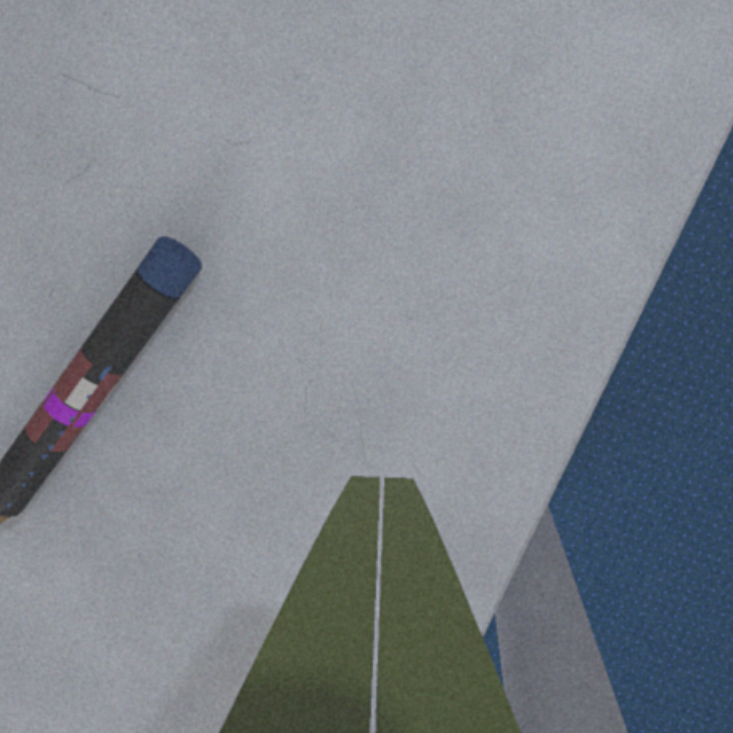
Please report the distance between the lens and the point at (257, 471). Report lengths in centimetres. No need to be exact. 24 centimetres.
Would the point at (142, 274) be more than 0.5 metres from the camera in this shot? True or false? False.
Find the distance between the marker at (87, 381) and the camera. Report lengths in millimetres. 223 millimetres.
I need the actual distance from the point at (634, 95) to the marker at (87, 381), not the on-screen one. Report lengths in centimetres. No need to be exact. 20 centimetres.
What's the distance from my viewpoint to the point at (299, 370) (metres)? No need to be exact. 0.23 metres.
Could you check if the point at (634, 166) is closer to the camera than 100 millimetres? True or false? False.
